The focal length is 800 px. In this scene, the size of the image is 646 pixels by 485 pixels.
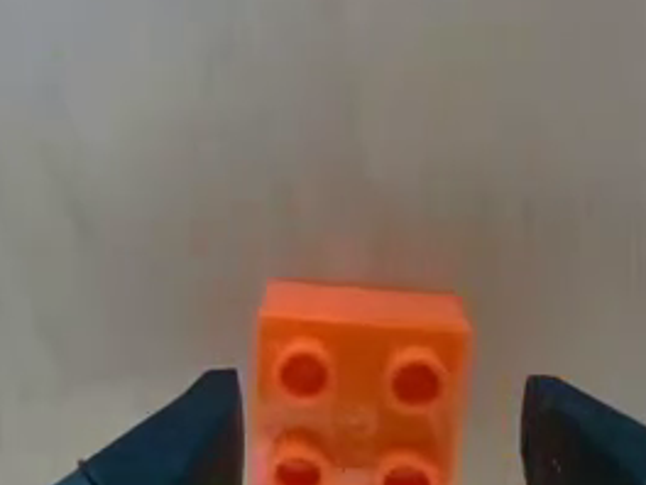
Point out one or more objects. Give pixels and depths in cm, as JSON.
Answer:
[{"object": "orange block", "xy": [360, 395], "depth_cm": 11.3}]

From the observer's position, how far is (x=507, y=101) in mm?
128

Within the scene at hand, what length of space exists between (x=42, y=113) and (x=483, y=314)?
0.080 meters

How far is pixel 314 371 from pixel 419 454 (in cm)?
1.9

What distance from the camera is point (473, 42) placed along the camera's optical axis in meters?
0.127

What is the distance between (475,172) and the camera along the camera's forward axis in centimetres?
13.1

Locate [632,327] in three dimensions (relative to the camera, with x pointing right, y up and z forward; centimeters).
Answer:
(5.3, -1.4, 13.5)

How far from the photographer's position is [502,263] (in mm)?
133

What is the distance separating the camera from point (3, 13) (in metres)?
0.127

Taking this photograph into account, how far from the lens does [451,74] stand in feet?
0.419

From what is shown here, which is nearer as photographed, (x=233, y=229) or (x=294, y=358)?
(x=294, y=358)

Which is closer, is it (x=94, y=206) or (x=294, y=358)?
(x=294, y=358)

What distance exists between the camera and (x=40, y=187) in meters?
0.132

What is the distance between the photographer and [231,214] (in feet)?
0.435

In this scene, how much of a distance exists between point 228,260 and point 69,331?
0.101ft

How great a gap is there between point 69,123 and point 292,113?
3.7 centimetres

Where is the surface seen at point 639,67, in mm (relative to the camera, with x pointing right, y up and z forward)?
(50, 28, 127)
